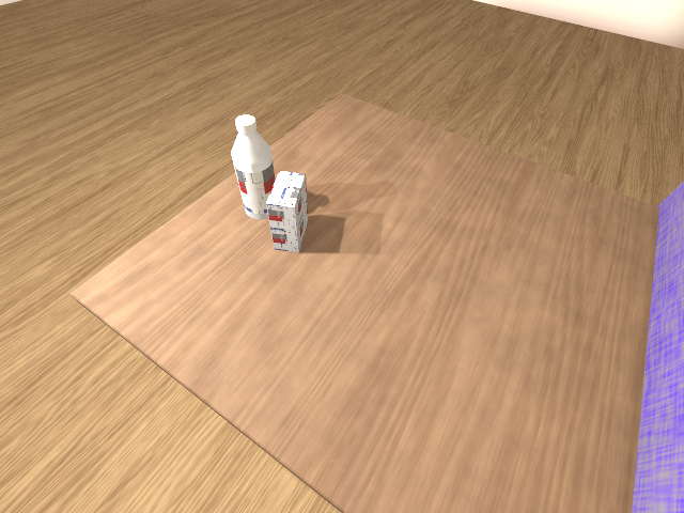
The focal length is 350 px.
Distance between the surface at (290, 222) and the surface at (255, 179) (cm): 9.9
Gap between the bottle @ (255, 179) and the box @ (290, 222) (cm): 2.1
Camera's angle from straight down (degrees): 38
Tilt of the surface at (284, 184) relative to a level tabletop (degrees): 0
